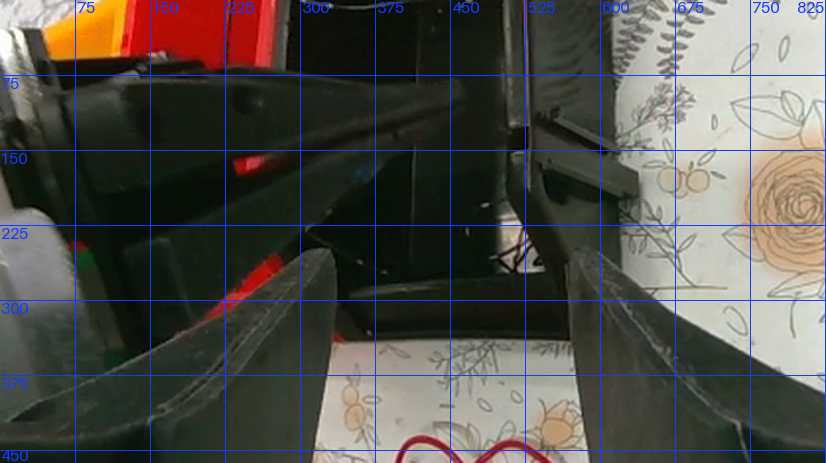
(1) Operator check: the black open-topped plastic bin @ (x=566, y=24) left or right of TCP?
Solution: right
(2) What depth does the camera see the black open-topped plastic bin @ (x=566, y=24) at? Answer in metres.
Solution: 0.271
